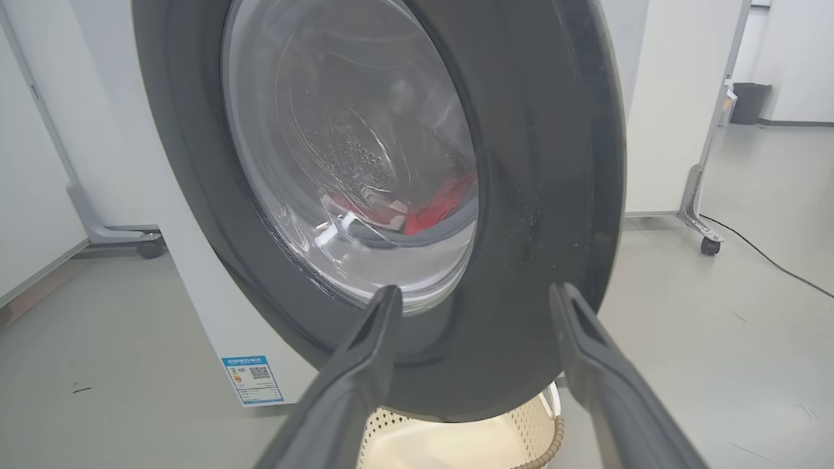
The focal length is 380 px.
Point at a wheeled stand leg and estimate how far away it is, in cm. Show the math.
Position in the image: (712, 240)
Edge pixels: (687, 182), (708, 255)
Apparent size = √((708 - 687)² + (255 - 182)²) = 76 px
Real size ≈ 22.6 cm
Depth = focal length × real size / apparent size = 380 × 22.6 / 76 = 113.0 cm
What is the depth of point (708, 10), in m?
0.89
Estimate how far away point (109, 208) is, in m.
0.94
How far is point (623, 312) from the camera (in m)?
0.82
